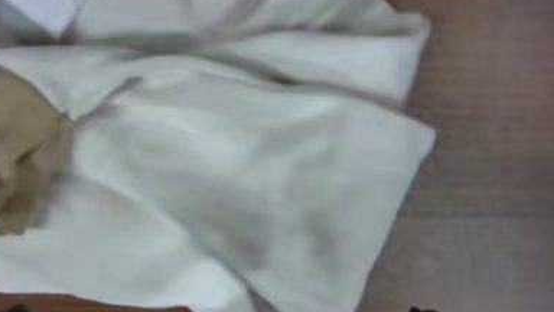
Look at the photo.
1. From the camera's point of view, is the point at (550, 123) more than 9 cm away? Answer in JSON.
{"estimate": true}
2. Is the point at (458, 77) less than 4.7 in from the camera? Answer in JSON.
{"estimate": false}
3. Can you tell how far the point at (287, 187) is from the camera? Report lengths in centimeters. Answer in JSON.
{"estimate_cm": 16.6}
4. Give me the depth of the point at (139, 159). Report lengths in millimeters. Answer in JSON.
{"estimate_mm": 158}
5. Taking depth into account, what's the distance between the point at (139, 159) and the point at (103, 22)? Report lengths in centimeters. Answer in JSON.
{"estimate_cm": 4.7}
